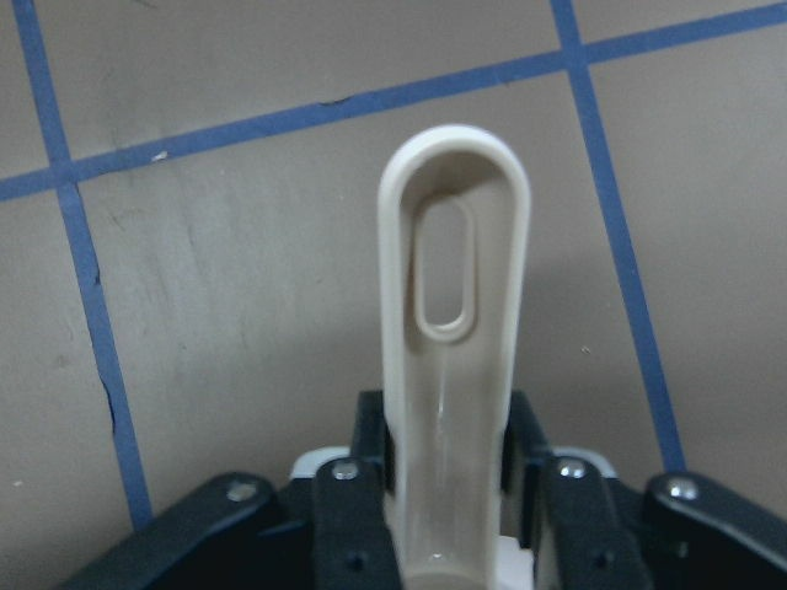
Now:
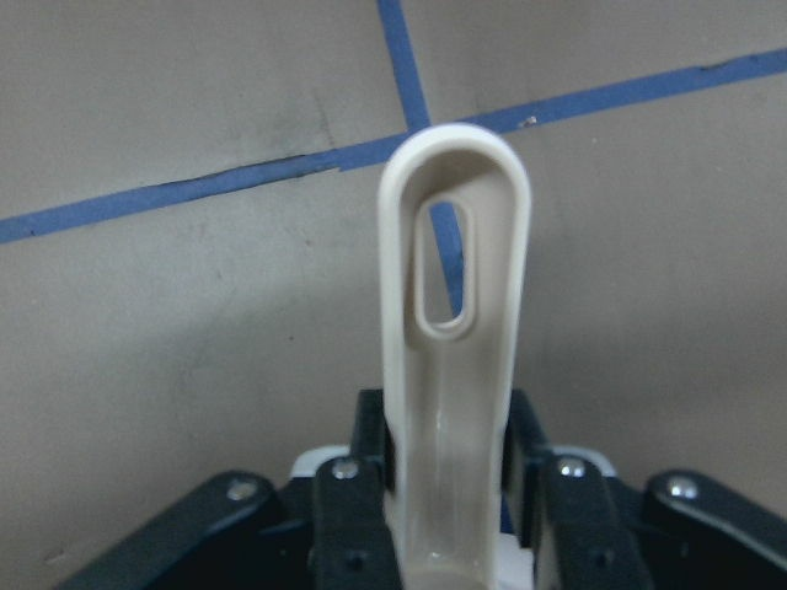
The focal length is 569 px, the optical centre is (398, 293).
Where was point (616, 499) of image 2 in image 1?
on the gripper
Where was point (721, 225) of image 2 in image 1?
[346, 251]
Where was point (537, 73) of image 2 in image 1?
[174, 111]
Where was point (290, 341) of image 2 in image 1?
out of view
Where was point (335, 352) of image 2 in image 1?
out of view
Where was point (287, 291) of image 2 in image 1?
out of view
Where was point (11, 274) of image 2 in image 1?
out of view
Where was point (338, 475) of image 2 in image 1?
on the gripper
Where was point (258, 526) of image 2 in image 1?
on the gripper
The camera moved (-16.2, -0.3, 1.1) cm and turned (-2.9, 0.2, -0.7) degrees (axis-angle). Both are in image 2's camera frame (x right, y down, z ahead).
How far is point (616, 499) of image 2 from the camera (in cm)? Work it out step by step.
In image 1: it moves with the camera, so can't triangulate
Depth: about 10.7 cm
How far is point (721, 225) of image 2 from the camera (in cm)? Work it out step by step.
In image 1: (346, 251)
Lens distortion: small
Corrected for the turn = (346, 251) rotated by (2.9, -0.2, 0.7) degrees = (344, 221)
Shift in x = 344 - 721 = -377 px
Pixels from centre = 344 - 398 = -54 px
Depth = (focal length * move right - pixels from centre * move ahead) / shift = (569 * (-16.2) - (-54) * 1.1) / (-377) = (-9217.8 - (-59.4)) / (-377) = -9158.4 / (-377) = 24.3 cm
